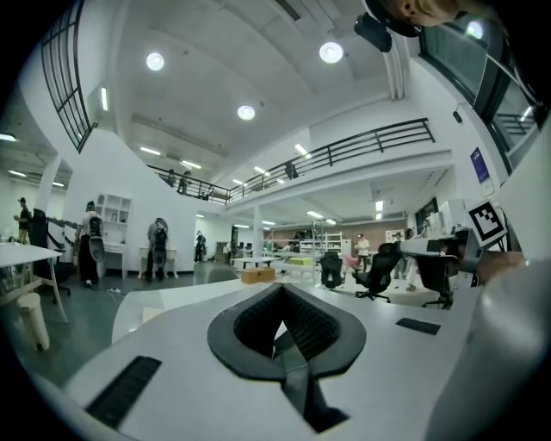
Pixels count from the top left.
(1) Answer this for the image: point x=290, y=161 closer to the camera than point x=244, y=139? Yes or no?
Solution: Yes.
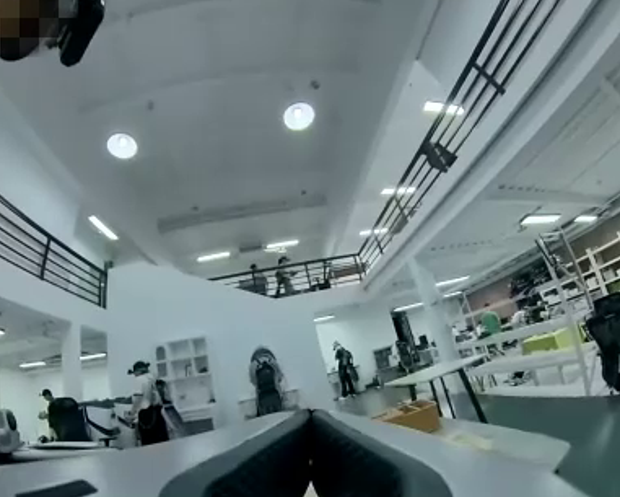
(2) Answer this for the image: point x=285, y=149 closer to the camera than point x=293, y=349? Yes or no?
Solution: No.
